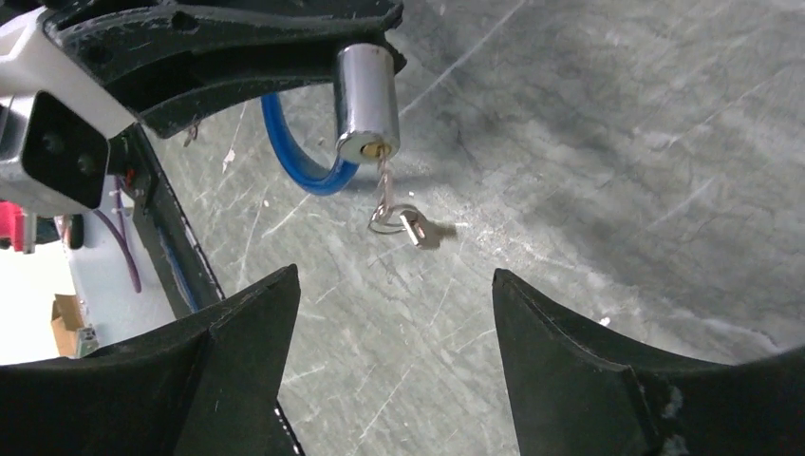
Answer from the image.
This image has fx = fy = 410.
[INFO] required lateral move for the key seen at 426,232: right
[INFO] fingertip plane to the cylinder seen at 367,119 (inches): 1.6
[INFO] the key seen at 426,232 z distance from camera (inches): 9.8
